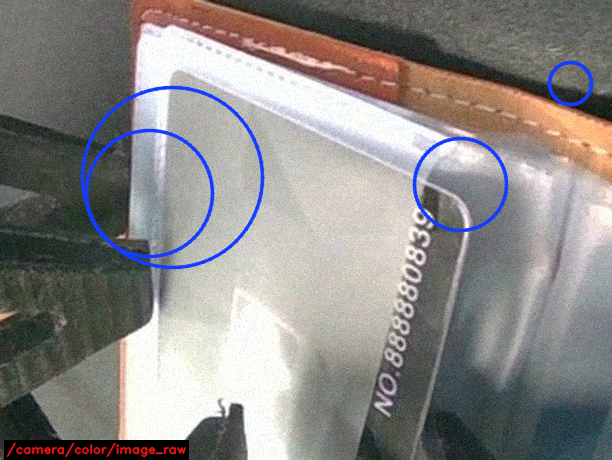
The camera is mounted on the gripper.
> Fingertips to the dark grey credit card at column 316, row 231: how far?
approx. 29 mm
